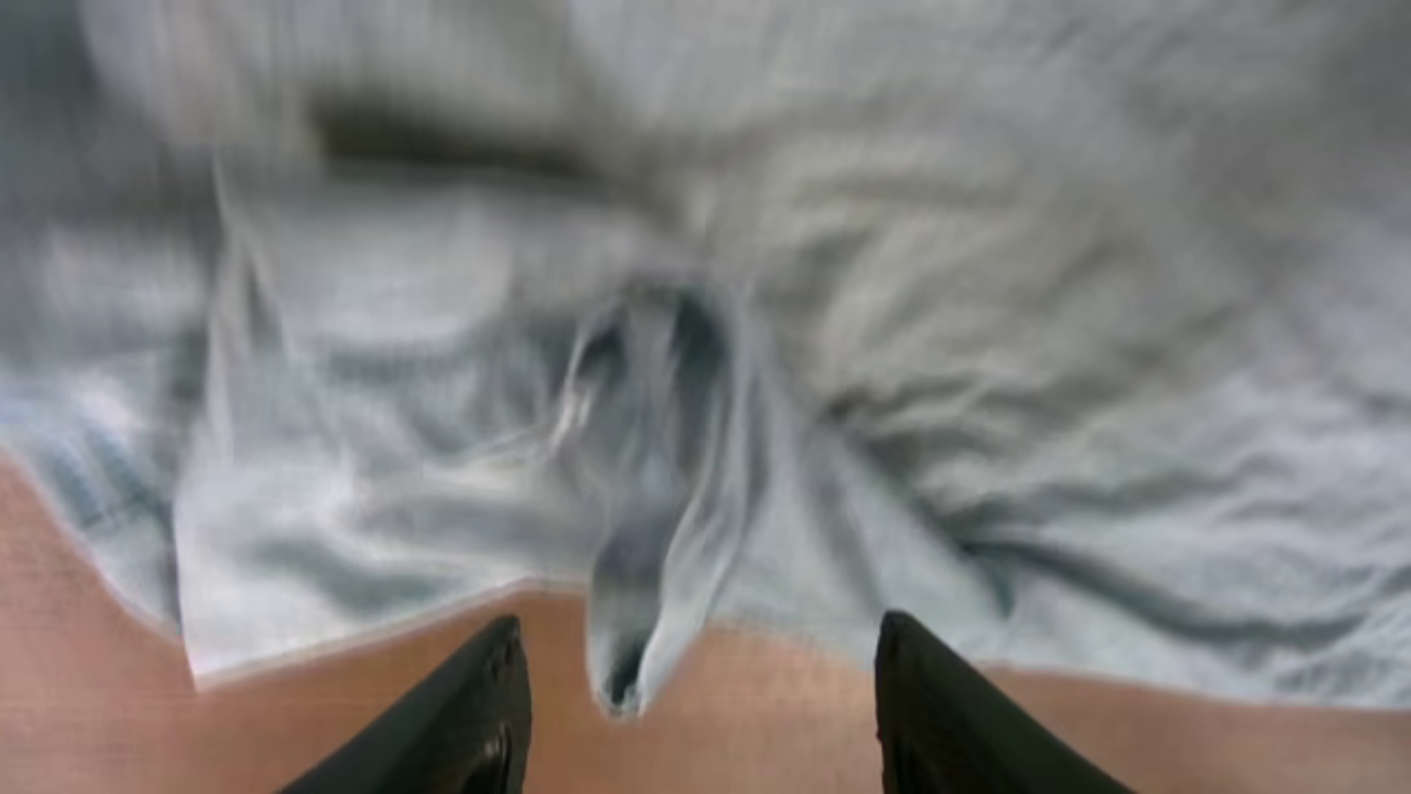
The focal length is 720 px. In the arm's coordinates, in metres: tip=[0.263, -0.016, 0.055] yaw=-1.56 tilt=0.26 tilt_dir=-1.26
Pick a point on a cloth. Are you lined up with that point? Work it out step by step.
Cloth: pixel (929, 351)
Spot straight below the gripper: (632, 461)
Gap right in the picture ≈ 0.070 m
Gap up in the picture ≈ 0.015 m
Picture right, in the arm's axes = (cos(yaw), sin(yaw)) = (cos(-1.56), sin(-1.56)) = (0.011, -1.000)
Picture up, in the arm's axes = (-sin(yaw), cos(yaw)) = (1.000, 0.011)
Move = gap right × picture right + gap up × picture up = 0.070 × (0.011, -1.000) + 0.015 × (1.000, 0.011) = (0.016, -0.070) m
New position = tip + move = (0.263, -0.016) + (0.016, -0.070) = (0.279, -0.086) m
Length of the move = √(0.016² + (-0.070)²) = 0.072 m
Lined up (within 0.02 m)? 0.072 ≥ 0.02, so no
